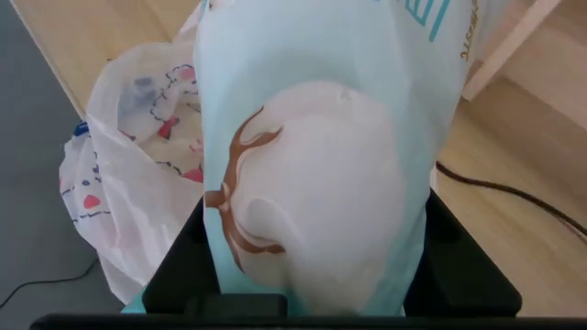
> Work out how far the spot at (x=569, y=155) is from the camera's viewpoint.
1: 19.8 cm
2: 39.1 cm
3: 10.1 cm
4: 76.9 cm
2
> How far away from the viewer does the spot at (x=187, y=84) sit?
1: 74.1 cm
2: 47.1 cm
3: 29.9 cm
3
> I'd like the distance from the camera to the spot at (x=184, y=133).
1: 30.0 cm
2: 49.1 cm
1
> I need to know: is the spot at (x=515, y=67) over 20 cm from the camera?
1: Yes
2: No
1
> Find the distance between the spot at (x=198, y=166) and the camera.
1: 97.1 cm
2: 15.7 cm
3: 28.8 cm
4: 52.9 cm
3
> Could you work out the distance between the spot at (x=569, y=155) and the spot at (x=119, y=21)?
1: 35.7 cm
2: 61.7 cm
2
